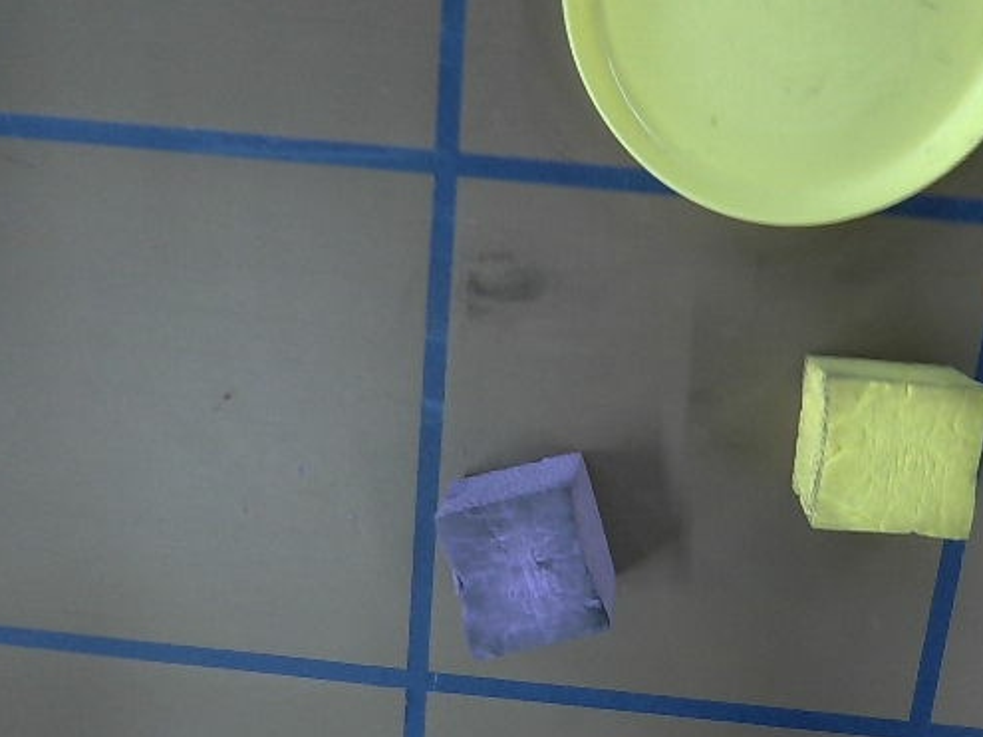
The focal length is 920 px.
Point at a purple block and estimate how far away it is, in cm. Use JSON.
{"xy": [521, 529], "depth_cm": 35.8}
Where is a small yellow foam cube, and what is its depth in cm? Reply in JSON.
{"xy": [890, 434], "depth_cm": 34.1}
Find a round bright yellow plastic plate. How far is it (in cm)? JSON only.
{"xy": [789, 102], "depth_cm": 37.0}
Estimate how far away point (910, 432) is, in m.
0.34
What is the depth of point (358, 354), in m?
0.41
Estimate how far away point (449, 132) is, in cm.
38.1
